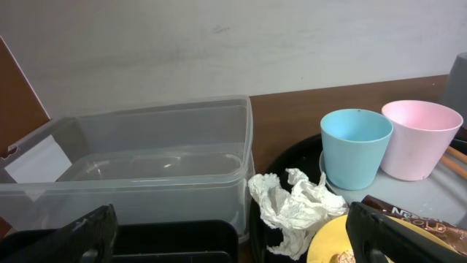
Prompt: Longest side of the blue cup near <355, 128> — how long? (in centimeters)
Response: Around 10.1cm.

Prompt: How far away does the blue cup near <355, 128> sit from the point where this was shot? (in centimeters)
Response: Around 30.3cm.

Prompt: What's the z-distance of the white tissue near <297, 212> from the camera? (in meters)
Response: Around 0.240m.

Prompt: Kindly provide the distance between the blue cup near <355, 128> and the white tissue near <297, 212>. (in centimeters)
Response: Around 14.0cm.

